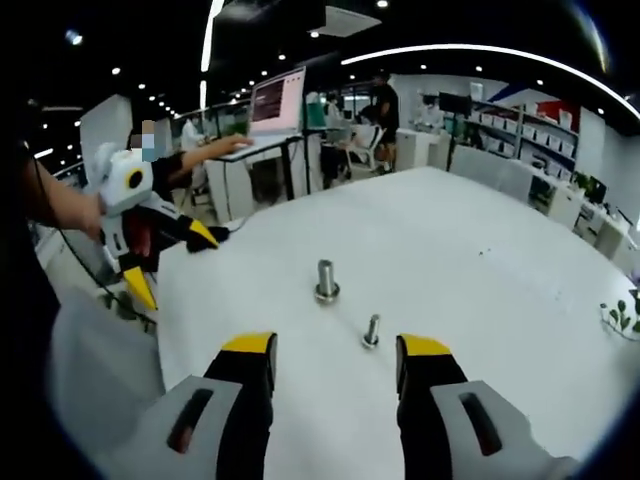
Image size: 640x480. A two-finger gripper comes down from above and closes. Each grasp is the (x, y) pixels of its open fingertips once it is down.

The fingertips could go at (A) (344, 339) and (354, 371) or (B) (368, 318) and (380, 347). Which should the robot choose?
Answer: B

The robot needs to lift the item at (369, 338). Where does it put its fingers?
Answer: [[371, 313], [374, 354]]

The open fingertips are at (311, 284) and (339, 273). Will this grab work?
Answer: Yes

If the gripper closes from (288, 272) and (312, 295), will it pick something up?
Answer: No

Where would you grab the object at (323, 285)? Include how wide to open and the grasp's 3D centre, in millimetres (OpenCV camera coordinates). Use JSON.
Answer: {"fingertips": [[304, 286], [348, 274]], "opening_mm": 63, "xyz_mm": [-1, 48, 280]}

